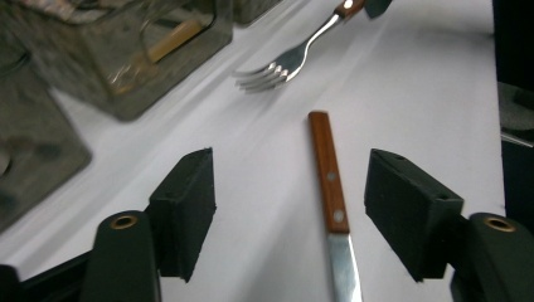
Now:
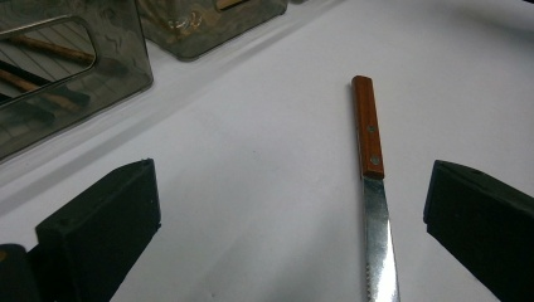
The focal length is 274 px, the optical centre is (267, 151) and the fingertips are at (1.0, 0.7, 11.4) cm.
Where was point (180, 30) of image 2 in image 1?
[114, 87]
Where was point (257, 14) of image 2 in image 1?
[200, 52]
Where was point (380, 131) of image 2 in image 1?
[342, 171]
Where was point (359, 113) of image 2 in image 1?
[318, 157]
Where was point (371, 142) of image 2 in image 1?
[333, 194]
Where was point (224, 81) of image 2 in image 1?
[173, 139]
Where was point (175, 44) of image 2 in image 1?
[111, 104]
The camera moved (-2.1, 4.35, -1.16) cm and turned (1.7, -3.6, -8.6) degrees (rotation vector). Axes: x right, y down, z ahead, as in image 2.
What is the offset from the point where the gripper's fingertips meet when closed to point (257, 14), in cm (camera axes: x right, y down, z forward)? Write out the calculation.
Same point in image 1: (200, 52)
Lens distortion: small
With the camera's turn undone = (200, 52) rotated by (-1.7, 3.6, 8.6) degrees = (233, 55)
Disparity in y = 55 − 14 = 41 px
Pixels from centre = 55 − 151 = -96 px
Depth = (focal length × move down − pixels from centre × move ahead) / disparity = (274 × 4.35 − (-96) × (-1.16)) / 41 = (1191.9 − 111.36) / 41 = 1080.54 / 41 = 26.4 cm
Right of the camera = (x − centre x) × depth / focal length = (257 − 267) × 26.4 / 274 = -1.0 cm
Down from the camera = (y − centre y) × depth / focal length = (14 − 151) × 26.4 / 274 = -13.2 cm
From the fingertips = (right, down, depth) − fingertips = (-1.0, -13.2, 26.4) − (1.0, 0.7, 11.4) = (-2.0, -13.9, 15.0) cm
Would the fingertips close on that exact spot? no
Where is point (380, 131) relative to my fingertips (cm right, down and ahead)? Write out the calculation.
Same point in image 1: (342, 171)
Lens distortion: small
With the camera's turn undone = (342, 171) rotated by (-1.7, 3.6, 8.6) degrees = (356, 192)
Disparity in y = 192 − 131 = 61 px
Pixels from centre = 192 − 151 = 41 px
Depth = (focal length × move down − pixels from centre × move ahead) / disparity = (274 × 4.35 − 41 × (-1.16)) / 61 = (1191.9 − (-47.56)) / 61 = 1239.46 / 61 = 20.3 cm
Right of the camera = (x − centre x) × depth / focal length = (380 − 267) × 20.3 / 274 = 8.4 cm
Down from the camera = (y − centre y) × depth / focal length = (131 − 151) × 20.3 / 274 = -1.5 cm
From the fingertips = (right, down, depth) − fingertips = (8.4, -1.5, 20.3) − (1.0, 0.7, 11.4) = (7.4, -2.2, 8.9) cm
Would the fingertips close on that exact spot? no
